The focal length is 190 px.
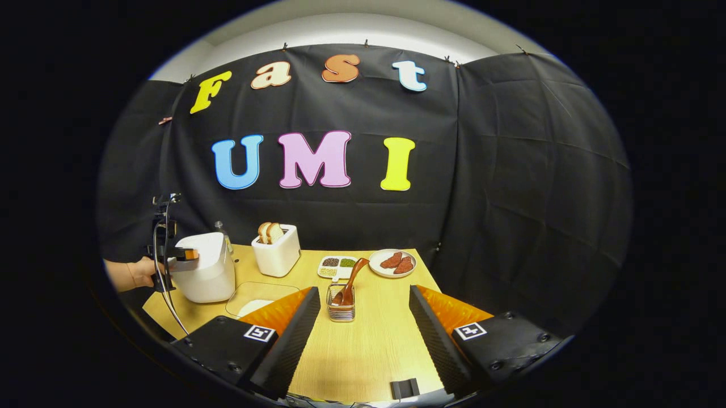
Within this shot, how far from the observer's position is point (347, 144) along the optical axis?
84.0 centimetres

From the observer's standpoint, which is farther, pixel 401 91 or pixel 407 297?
pixel 401 91

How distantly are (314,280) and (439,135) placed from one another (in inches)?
39.72

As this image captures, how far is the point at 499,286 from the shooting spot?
615mm

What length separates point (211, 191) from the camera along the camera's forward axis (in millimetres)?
784

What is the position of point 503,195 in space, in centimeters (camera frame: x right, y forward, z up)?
(64.3, 65.8, 6.8)

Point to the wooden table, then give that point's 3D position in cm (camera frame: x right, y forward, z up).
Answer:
(368, 345), at (1.3, 33.5, -39.6)

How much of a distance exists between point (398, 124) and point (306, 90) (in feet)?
1.754

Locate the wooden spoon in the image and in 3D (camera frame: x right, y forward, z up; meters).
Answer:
(353,275), at (-0.031, 0.499, -0.221)

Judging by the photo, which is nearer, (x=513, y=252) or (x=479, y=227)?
(x=513, y=252)

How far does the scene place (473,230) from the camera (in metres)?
0.826

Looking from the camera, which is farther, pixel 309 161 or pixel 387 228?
pixel 387 228

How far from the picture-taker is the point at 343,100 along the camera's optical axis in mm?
774

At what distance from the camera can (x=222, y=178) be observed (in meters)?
0.791

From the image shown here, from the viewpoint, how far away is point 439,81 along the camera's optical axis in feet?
2.552

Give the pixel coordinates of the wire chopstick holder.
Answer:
(340, 311)

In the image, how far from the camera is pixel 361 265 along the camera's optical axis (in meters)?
0.512

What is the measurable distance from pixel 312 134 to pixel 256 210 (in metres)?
0.544

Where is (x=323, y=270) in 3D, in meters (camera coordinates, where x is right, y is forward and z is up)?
(-0.159, 0.674, -0.281)

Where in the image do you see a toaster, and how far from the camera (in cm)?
(278, 255), 59.4 cm

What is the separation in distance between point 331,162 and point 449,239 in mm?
822
